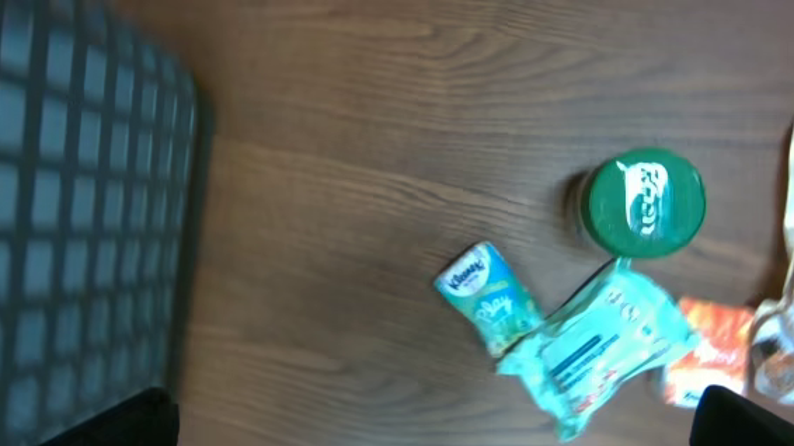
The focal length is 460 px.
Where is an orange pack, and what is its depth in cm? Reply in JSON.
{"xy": [716, 363], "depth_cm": 30.9}
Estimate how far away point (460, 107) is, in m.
0.360
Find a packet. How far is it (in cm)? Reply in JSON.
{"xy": [619, 334], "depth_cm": 31.8}
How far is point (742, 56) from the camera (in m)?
0.328
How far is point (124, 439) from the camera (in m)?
0.076
